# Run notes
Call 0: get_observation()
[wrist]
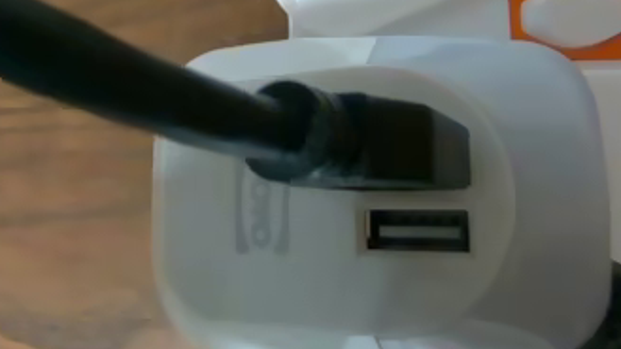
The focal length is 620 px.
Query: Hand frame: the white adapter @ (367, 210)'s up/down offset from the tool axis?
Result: 0.023 meters up.
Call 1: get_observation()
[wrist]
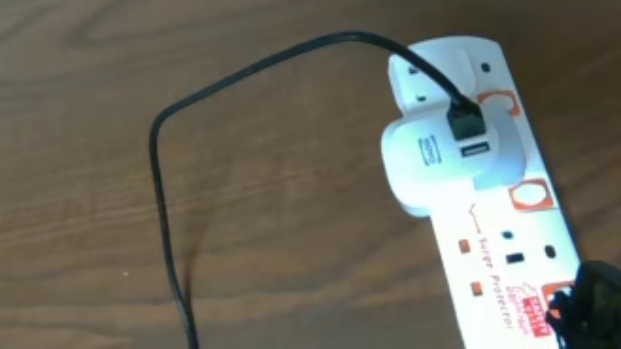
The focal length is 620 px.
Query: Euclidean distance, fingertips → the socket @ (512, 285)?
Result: 0.261 meters.
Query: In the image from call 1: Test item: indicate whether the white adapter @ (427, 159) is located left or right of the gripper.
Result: Right.
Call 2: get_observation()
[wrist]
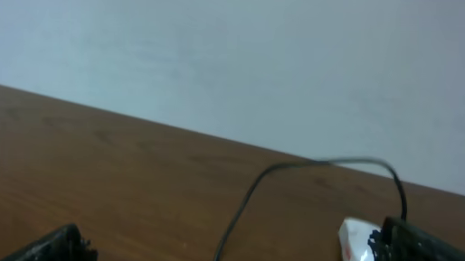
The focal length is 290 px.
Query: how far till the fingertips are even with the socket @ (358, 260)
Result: 0.161 meters.
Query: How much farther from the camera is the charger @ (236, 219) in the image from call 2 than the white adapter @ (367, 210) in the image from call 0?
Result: 0.320 meters.
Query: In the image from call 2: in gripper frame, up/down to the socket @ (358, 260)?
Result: 0.176 meters down.
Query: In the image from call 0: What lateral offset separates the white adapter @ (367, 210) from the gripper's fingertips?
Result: 0.018 meters right.
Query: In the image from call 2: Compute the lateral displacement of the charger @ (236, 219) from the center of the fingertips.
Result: 0.015 meters right.
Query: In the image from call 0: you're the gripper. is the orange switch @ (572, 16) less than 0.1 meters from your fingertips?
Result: Yes.
